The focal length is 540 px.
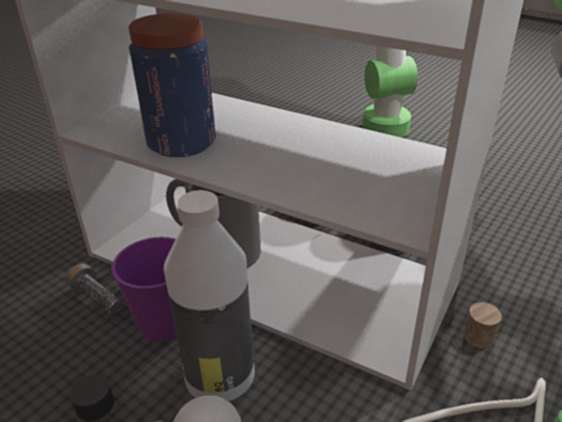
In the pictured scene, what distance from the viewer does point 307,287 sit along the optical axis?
61.0 centimetres

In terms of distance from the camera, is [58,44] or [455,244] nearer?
[455,244]

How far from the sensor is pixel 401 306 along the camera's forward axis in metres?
0.581

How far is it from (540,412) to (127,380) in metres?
0.379

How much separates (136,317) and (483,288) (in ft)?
1.248

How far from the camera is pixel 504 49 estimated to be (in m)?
0.423

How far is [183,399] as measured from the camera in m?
0.502

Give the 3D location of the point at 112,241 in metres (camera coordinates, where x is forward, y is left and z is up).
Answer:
(0.686, 0.209, -0.038)

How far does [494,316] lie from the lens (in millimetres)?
529

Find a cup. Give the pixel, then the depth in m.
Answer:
(147, 300), 0.514 m

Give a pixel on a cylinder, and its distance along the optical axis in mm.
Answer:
(482, 324), 522 mm

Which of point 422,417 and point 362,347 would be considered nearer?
point 422,417

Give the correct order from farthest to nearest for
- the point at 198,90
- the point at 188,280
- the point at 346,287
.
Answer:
the point at 346,287 → the point at 198,90 → the point at 188,280

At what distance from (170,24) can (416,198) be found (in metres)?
0.267

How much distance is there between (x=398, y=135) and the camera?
35.48 inches

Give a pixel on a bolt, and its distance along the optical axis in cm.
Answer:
(87, 284), 60.2 cm

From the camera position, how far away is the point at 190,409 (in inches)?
16.97

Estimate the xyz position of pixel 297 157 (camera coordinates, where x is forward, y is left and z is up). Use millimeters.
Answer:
(533, -16, 52)

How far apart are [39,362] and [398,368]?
0.349m

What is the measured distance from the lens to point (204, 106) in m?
0.517
